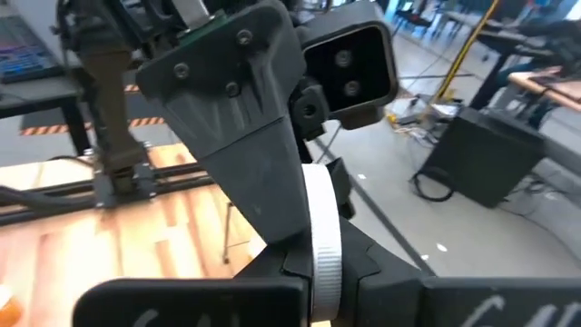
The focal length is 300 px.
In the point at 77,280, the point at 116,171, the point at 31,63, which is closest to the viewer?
the point at 77,280

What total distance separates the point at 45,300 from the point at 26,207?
214 mm

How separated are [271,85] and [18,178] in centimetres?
82.6

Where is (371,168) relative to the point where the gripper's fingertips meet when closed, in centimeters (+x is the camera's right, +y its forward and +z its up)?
(66.4, 225.5, -0.4)

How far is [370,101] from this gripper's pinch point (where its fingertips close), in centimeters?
9.2

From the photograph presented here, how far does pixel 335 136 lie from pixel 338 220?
2.59 meters

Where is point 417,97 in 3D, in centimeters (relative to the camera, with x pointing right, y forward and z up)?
(144.9, 327.4, 76.5)

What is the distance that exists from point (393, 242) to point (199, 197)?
145.9cm

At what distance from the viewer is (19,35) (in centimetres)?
91.4

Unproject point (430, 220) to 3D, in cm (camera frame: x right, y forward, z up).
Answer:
(99.1, 202.5, -38.0)

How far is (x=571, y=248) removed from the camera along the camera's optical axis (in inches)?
81.78

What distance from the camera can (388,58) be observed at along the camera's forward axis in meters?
0.15

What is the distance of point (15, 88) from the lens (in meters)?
0.79

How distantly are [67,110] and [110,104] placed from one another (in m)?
0.60

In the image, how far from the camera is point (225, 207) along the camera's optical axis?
723 millimetres

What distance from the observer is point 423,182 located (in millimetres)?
2315

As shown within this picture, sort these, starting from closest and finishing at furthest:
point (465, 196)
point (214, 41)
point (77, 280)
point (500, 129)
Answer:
point (214, 41) < point (77, 280) < point (500, 129) < point (465, 196)

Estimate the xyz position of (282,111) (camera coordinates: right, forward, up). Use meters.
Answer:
(-0.002, 0.101, 0.019)

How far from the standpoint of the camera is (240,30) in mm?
100

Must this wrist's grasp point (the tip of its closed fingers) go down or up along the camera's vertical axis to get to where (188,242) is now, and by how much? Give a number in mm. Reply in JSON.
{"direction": "down", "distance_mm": 149}

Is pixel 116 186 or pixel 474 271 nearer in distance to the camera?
pixel 116 186

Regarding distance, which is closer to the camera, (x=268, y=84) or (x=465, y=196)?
(x=268, y=84)

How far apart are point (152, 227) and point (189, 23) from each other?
0.62m

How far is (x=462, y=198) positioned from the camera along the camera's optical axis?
2271mm

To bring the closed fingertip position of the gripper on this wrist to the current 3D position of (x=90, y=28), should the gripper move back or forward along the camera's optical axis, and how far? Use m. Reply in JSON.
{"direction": "forward", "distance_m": 0.274}

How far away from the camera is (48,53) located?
2.884 feet
